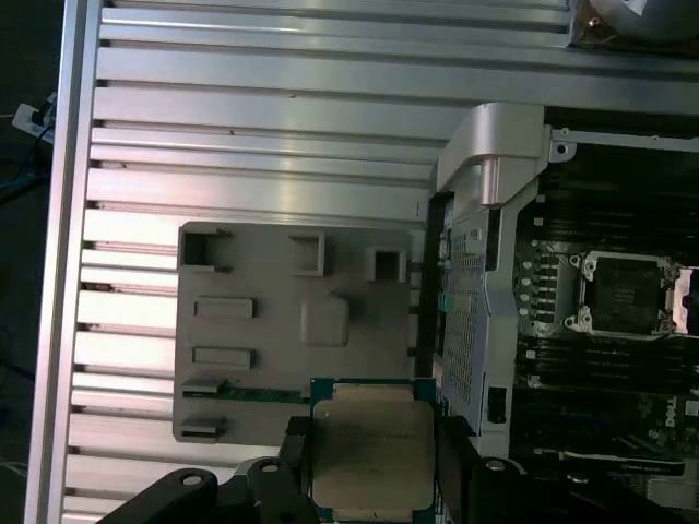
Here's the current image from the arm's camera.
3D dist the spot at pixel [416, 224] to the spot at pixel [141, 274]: 26.8 centimeters
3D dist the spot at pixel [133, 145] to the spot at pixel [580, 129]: 38.4 centimeters
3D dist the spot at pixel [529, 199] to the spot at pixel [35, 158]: 139.8 centimeters
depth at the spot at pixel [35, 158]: 120.6 centimeters
